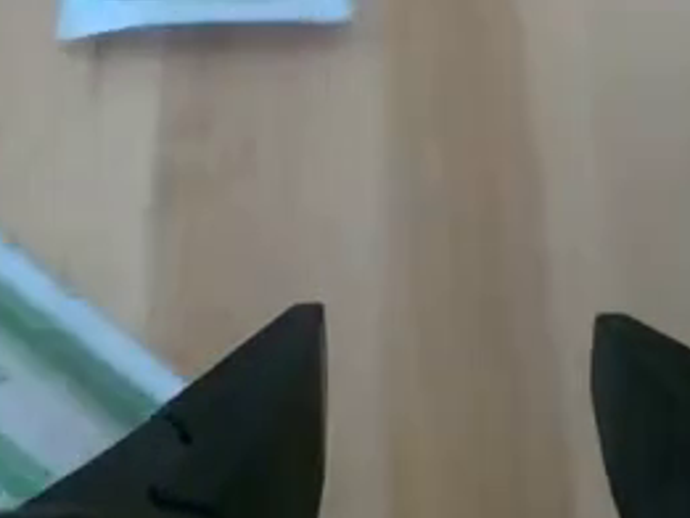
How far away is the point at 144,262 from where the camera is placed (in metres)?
0.159

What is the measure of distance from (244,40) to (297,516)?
107mm

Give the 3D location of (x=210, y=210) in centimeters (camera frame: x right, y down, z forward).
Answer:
(-2.5, -0.9, 16.2)

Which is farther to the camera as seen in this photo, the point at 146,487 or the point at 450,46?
the point at 450,46

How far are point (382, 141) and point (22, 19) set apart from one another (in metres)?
0.074

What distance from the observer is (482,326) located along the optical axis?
0.161 metres

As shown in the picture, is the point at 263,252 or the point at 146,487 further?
the point at 263,252

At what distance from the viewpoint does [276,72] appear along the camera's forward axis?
0.168 m

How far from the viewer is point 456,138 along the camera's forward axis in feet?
0.553

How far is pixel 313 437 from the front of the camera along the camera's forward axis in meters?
0.095

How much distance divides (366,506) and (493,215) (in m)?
0.059

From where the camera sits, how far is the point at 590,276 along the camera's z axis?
0.165m

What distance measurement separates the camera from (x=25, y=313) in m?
0.156

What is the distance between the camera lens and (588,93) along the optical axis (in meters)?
0.172

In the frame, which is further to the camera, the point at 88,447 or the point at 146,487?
the point at 88,447

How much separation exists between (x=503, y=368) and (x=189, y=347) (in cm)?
5.8

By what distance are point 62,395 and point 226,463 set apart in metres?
0.094

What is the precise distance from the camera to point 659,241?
0.167 metres

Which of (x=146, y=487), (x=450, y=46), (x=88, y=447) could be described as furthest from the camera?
(x=450, y=46)

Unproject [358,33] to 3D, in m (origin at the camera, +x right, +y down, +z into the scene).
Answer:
(0.003, -0.046, 0.171)

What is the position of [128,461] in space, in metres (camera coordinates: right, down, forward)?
(-0.017, 0.016, 0.069)

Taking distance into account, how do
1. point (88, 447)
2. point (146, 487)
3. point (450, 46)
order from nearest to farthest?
1. point (146, 487)
2. point (88, 447)
3. point (450, 46)

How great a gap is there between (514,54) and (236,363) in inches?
4.26
